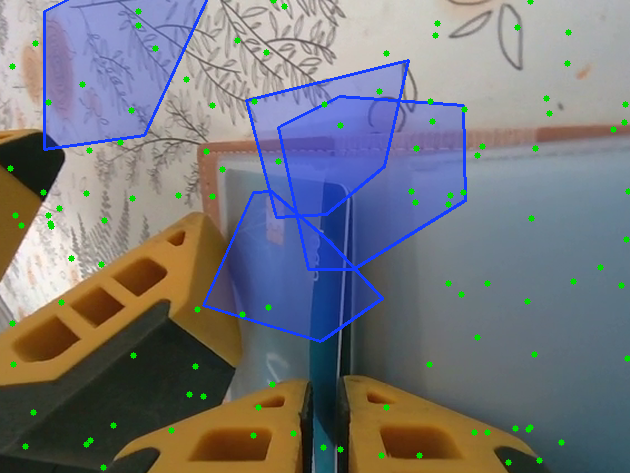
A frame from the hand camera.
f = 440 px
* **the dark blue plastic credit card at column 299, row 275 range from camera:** 112 millimeters
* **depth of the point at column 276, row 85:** 111 millimeters
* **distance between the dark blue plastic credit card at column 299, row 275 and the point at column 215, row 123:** 56 millimeters
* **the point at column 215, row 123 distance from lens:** 133 millimeters
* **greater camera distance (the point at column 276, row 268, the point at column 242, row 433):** The point at column 276, row 268
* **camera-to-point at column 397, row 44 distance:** 85 millimeters
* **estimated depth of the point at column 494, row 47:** 73 millimeters
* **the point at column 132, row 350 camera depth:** 88 millimeters
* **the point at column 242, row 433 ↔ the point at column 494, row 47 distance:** 76 millimeters
